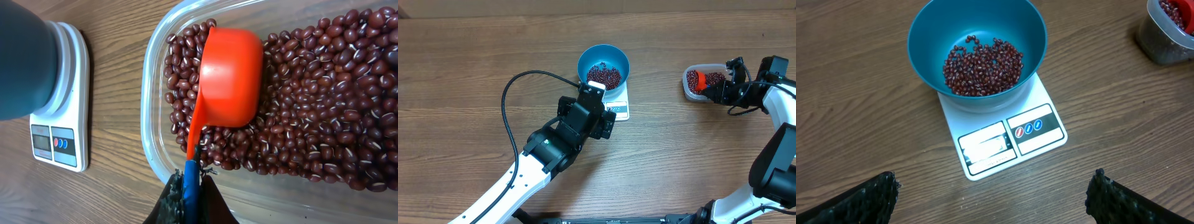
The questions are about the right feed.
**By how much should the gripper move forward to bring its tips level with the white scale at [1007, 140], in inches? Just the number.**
6.5

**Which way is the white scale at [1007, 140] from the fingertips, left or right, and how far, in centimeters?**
right by 1.7

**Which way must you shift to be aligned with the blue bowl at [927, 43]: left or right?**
left

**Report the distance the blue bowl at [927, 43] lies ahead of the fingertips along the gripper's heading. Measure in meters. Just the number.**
0.215

